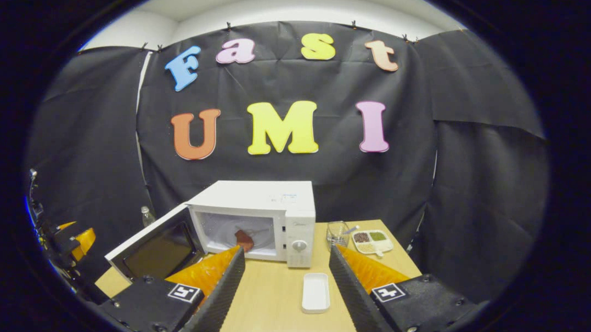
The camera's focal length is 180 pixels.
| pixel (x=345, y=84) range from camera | 828 millimetres. |
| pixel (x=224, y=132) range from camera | 866 millimetres. |
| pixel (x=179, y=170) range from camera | 883 millimetres. |
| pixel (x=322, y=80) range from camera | 836 millimetres. |
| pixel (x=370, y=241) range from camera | 604 millimetres. |
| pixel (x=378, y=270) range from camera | 84 millimetres. |
